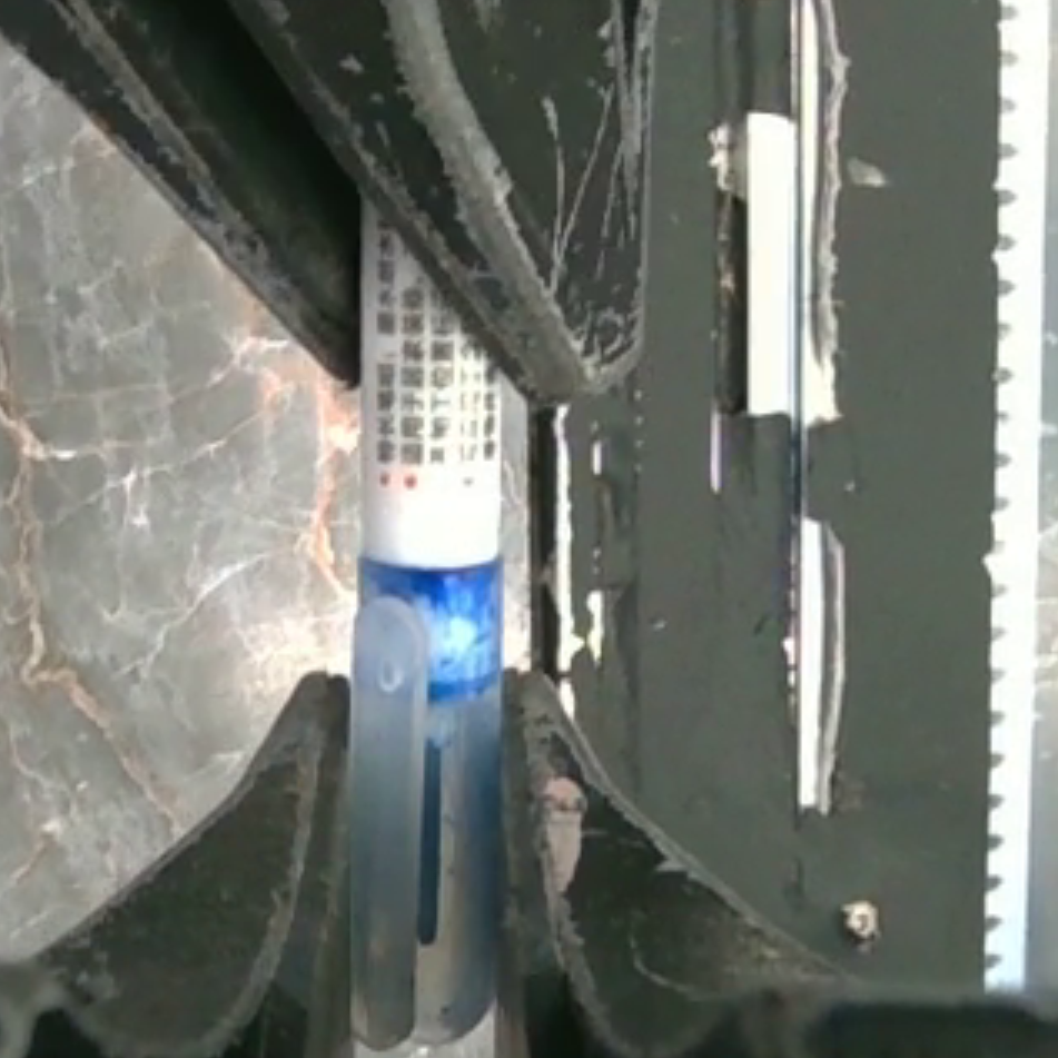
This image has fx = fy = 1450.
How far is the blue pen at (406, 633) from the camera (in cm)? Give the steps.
Physical size: about 1.1 cm
Opposite edges: (355, 633), (499, 635)
Apparent size = sqrt((499 - 355)^2 + (635 - 633)^2) = 144 px
Distance from the camera = focal length * physical size / apparent size = 1450 * 1.1 / 144 = 11.1 cm
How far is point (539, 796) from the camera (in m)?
0.11
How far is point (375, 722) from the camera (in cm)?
11.4
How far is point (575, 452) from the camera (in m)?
0.33
